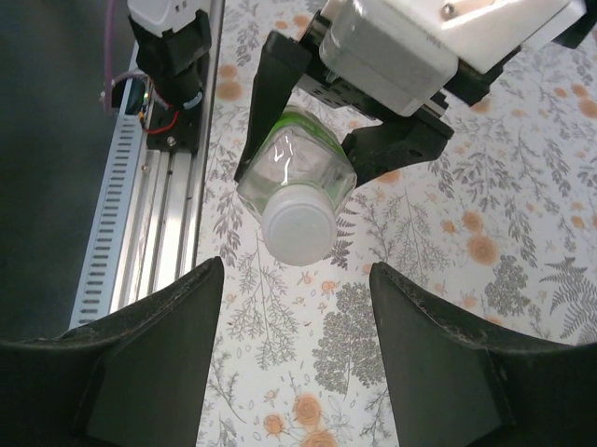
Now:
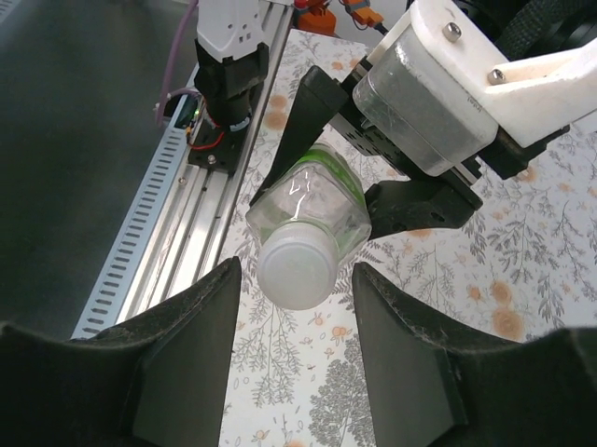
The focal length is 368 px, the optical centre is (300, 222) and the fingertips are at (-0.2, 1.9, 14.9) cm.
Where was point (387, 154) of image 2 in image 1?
[356, 102]
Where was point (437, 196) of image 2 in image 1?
[412, 133]
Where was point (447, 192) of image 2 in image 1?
[420, 128]
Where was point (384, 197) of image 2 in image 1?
[361, 145]
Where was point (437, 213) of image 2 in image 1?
[415, 149]
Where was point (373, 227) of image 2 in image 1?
[358, 175]
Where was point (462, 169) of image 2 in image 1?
[431, 104]
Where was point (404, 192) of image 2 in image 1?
[379, 136]
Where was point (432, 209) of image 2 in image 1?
[409, 146]
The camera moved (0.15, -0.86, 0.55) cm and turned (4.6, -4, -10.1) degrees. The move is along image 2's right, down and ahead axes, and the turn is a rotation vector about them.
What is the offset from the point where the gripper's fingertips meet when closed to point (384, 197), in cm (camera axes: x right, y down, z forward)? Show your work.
Same point in image 1: (361, 145)
Lens distortion: too large to triangulate
Depth ≈ 22.6 cm
Right of the camera = (x - centre x) · depth / focal length = (384 - 300) · 22.6 / 368 = 5.2 cm
Down from the camera = (y - centre y) · depth / focal length = (197 - 222) · 22.6 / 368 = -1.5 cm
From the fingertips = (right, down, depth) - fingertips = (5.2, -1.5, 22.6) - (-0.2, 1.9, 14.9) = (5.4, -3.4, 7.7) cm
Between the fingers? no
